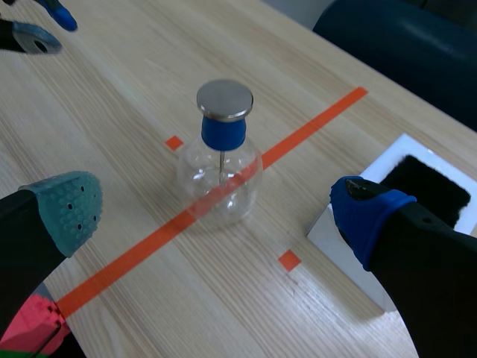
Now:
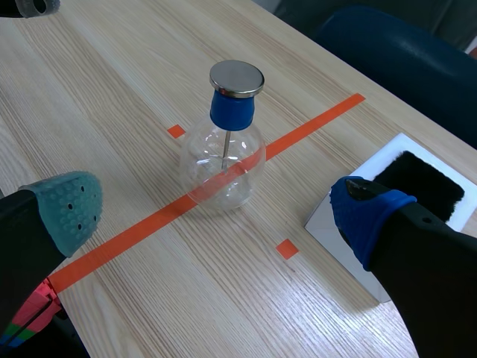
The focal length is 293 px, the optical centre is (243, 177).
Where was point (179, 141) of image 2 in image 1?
[177, 153]
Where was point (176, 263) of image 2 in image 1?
[179, 282]
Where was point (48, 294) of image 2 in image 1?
[56, 321]
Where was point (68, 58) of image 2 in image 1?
[63, 72]
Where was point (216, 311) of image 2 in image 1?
[220, 328]
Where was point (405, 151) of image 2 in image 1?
[408, 155]
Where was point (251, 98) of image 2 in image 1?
[241, 119]
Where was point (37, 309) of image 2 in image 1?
[47, 336]
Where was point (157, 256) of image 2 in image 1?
[160, 276]
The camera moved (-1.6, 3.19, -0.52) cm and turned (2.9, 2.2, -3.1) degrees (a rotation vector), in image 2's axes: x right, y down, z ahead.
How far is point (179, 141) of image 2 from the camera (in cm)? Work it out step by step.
In image 1: (177, 153)
Lens distortion: small
Corrected for the turn = (177, 153) rotated by (-2.9, -2.2, 3.1) degrees = (166, 164)
Disparity in y = 164 − 141 = 23 px
Pixels from centre = 164 − 177 = -13 px
Depth = (focal length × move down − pixels from centre × move ahead) ÷ disparity = (293 × 3.19 − (-13) × (-0.52)) ÷ 23 = (934.67 − 6.76) ÷ 23 = 927.91 ÷ 23 = 40.3 cm
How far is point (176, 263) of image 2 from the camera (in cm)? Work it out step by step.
In image 1: (179, 282)
Lens distortion: small
Corrected for the turn = (179, 282) rotated by (-2.9, -2.2, 3.1) degrees = (160, 296)
Disparity in y = 296 − 263 = 33 px
Pixels from centre = 296 − 177 = 119 px
Depth = (focal length × move down − pixels from centre × move ahead) ÷ disparity = (293 × 3.19 − 119 × (-0.52)) ÷ 33 = (934.67 − (-61.88)) ÷ 33 = 996.55 ÷ 33 = 30.2 cm
